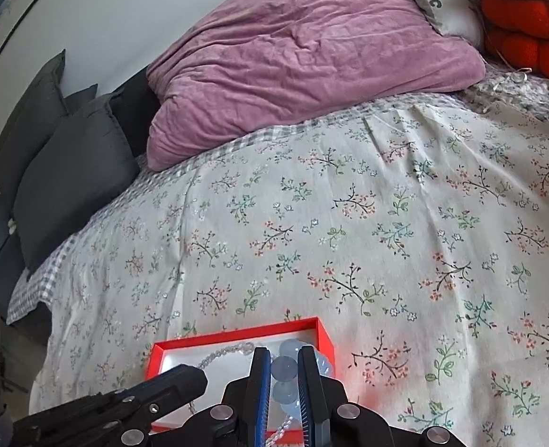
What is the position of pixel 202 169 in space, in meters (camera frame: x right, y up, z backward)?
(-0.137, 0.105, -0.541)

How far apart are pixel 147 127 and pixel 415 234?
2.964 feet

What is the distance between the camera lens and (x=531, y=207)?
0.809 feet

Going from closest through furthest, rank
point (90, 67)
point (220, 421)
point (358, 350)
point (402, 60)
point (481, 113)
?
point (220, 421) → point (358, 350) → point (481, 113) → point (402, 60) → point (90, 67)

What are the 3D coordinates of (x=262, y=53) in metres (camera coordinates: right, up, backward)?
(-0.029, 0.390, -0.584)

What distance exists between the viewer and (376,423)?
60 mm

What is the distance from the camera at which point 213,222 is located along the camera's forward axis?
431 mm

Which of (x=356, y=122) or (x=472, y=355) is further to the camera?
(x=356, y=122)

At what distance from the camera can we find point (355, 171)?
381mm

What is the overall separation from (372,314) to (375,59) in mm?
516

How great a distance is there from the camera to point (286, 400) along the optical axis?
10.9cm

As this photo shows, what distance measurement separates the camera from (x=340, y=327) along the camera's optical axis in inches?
10.34

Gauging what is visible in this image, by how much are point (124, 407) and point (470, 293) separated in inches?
11.27

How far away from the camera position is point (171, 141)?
25.53 inches

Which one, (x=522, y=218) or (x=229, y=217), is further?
(x=229, y=217)

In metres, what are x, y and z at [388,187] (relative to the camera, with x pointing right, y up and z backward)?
(0.142, 0.049, -0.348)

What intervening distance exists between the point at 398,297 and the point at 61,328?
0.695 m

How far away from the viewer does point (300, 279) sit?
31.7 cm

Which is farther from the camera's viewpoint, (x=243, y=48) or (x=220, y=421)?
(x=243, y=48)

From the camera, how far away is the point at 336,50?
0.537 meters

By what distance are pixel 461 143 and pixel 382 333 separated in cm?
27.4

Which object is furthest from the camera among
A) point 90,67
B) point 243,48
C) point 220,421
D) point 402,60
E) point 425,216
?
point 90,67

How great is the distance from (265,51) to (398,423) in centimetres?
69.4
